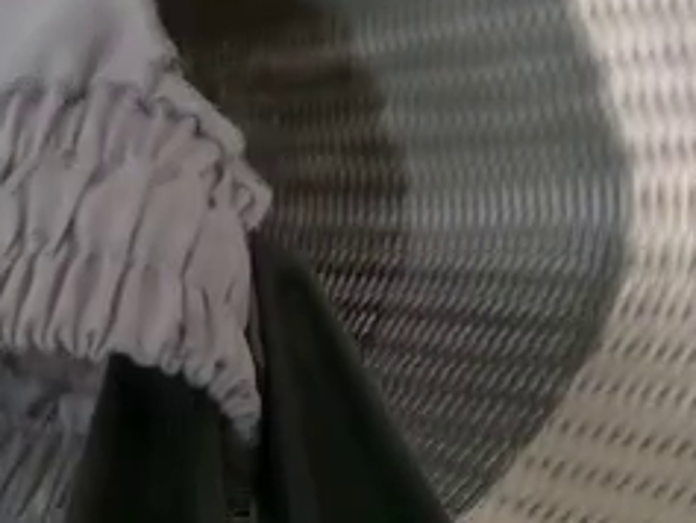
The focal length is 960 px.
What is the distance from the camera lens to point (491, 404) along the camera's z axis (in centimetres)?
56.6

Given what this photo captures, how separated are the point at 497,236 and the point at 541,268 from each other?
40mm

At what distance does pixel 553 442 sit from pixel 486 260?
0.549ft

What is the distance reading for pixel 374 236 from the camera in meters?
0.702

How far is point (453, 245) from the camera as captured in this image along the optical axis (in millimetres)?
679

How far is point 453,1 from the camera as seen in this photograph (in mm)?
555

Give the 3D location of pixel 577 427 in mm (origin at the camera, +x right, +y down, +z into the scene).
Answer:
(115, 86, 528)

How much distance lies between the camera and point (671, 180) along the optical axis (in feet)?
1.928

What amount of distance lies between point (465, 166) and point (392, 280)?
9.6 centimetres

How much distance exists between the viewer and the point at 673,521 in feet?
1.479

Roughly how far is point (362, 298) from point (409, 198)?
0.077 metres

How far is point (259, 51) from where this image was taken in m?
0.652

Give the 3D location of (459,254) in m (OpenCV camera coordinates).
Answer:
(0.071, -0.005, 0.674)

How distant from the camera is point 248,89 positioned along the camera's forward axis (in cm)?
68.3

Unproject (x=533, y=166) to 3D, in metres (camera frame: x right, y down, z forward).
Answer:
(0.110, -0.059, 0.629)

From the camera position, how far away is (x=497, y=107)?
2.007ft
